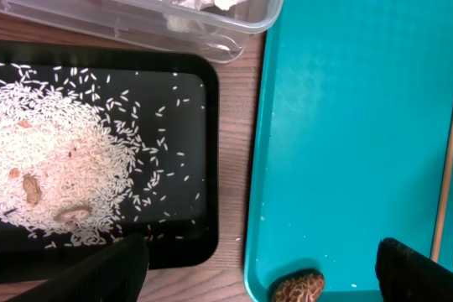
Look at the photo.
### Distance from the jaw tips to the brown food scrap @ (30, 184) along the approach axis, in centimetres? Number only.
12.8

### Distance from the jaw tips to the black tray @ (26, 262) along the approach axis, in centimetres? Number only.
10.1

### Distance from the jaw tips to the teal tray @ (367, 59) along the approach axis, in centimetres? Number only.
24.7

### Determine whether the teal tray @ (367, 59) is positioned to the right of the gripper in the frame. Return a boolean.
true

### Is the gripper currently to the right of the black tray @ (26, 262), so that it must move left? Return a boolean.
true

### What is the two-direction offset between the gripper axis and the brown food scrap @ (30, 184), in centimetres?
20.4 to the left, 5.7 down

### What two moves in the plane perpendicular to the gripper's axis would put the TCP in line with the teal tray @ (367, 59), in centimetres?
11.6 to the right, 3.2 up

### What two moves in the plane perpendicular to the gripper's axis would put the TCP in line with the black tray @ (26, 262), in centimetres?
21.1 to the left, 12.3 down

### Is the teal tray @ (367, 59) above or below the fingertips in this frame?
above

